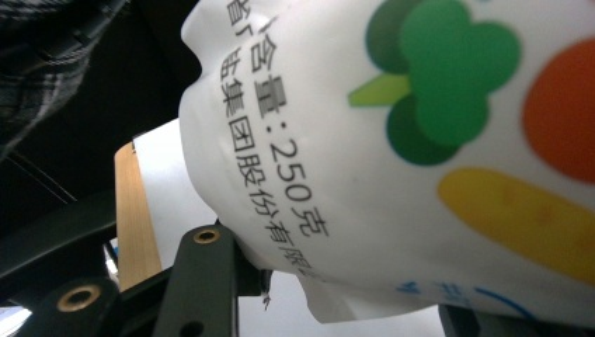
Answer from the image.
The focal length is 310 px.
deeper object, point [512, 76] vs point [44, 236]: Point [44, 236].
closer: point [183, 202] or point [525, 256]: Point [525, 256].
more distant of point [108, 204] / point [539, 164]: Point [108, 204].
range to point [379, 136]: 46 millimetres.
